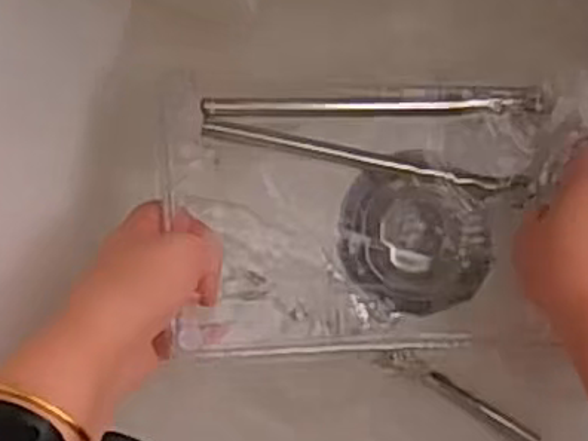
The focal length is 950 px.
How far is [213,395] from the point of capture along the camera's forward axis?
2.152 ft

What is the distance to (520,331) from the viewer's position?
0.644 m

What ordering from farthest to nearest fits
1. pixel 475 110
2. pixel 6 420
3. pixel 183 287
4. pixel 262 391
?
pixel 262 391, pixel 475 110, pixel 183 287, pixel 6 420

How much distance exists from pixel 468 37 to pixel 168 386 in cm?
31.0

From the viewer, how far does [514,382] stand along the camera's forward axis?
64.5 centimetres

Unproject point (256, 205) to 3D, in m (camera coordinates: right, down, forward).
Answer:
(-0.024, -0.009, 0.603)

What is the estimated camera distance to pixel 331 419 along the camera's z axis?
0.657m

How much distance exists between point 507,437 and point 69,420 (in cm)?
32.8

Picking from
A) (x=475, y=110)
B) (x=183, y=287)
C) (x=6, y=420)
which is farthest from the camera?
(x=475, y=110)

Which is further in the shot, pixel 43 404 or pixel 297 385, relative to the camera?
pixel 297 385

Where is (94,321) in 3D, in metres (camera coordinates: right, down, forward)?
(-0.099, 0.050, 0.471)

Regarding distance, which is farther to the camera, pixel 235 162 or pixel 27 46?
pixel 235 162

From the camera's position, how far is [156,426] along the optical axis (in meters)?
0.644

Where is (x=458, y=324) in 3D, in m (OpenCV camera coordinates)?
(0.112, 0.071, 0.654)

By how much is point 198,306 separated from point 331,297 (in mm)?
96

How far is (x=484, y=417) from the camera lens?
2.129 feet

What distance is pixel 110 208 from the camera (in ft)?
2.140

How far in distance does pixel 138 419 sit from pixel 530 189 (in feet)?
0.981

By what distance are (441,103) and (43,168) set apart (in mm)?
248

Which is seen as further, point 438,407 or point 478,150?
point 438,407

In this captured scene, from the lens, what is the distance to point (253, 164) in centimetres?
60.3

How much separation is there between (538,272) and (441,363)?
0.143 metres

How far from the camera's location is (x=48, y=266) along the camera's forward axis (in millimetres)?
600
